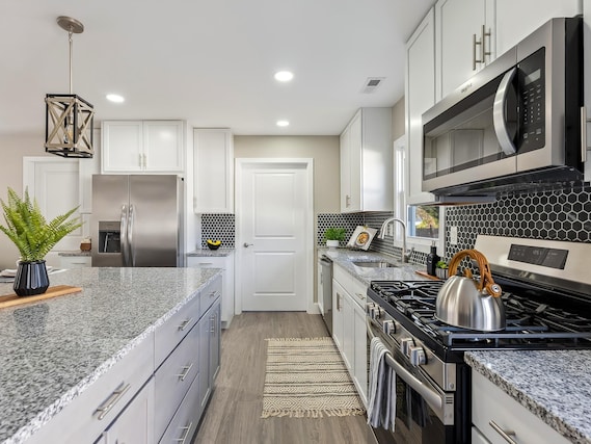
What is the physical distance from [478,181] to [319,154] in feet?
11.0

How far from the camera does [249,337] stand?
3.50m

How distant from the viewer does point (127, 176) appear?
3.55 metres

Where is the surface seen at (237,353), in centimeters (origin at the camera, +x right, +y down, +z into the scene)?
(-55, 123, 308)

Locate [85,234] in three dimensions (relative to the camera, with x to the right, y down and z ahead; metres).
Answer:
(-2.67, 0.16, 4.06)

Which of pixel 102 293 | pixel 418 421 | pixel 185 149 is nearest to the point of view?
pixel 418 421

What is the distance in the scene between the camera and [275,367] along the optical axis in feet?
9.15

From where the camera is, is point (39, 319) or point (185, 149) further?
point (185, 149)

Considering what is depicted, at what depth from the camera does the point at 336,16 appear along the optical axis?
1917mm

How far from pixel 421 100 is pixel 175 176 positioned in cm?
263

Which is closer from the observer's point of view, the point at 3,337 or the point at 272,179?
the point at 3,337

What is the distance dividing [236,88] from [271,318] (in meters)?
2.76

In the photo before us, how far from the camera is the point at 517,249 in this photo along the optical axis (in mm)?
1513

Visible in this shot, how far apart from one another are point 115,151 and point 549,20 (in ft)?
13.1

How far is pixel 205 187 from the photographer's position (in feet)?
13.5

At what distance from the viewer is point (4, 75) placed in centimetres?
258

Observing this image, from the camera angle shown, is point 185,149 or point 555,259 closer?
point 555,259

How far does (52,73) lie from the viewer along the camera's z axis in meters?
2.56

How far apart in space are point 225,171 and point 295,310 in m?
2.09

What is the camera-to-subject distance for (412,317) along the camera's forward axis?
124 cm

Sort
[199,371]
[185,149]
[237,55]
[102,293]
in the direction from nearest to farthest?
[102,293] < [199,371] < [237,55] < [185,149]

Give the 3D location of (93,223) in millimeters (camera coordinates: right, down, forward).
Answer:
(-2220, 11, 3514)

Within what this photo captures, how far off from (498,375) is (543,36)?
0.94 m
